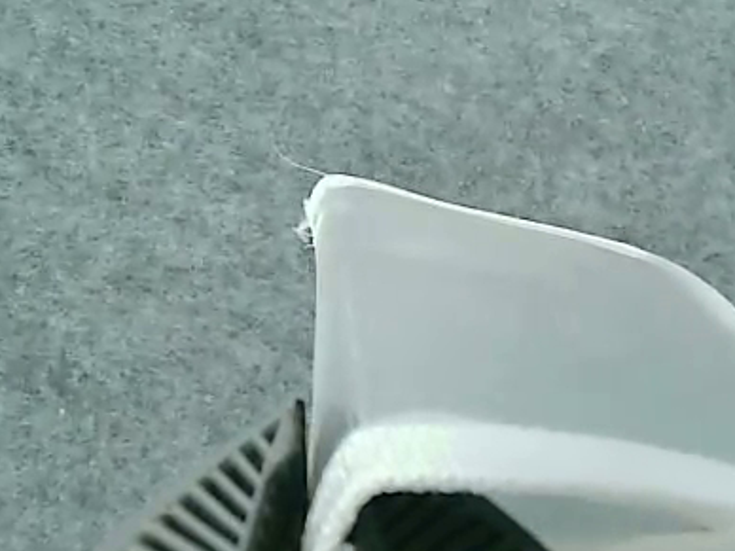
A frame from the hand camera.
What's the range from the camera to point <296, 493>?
Approximately 12.3 centimeters.
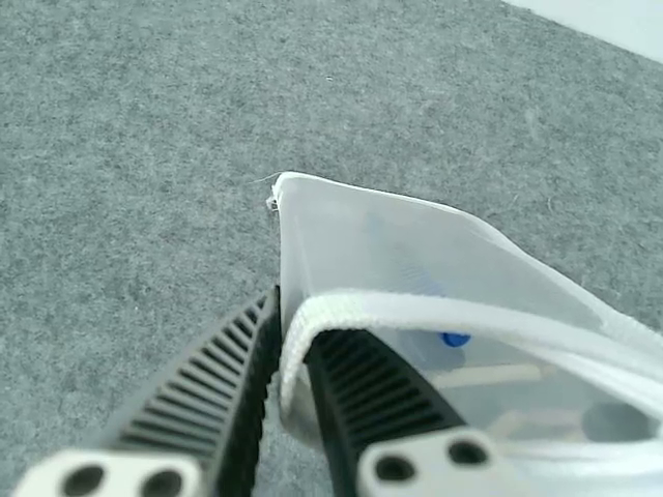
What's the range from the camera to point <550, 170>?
Approximately 38.8 centimeters.
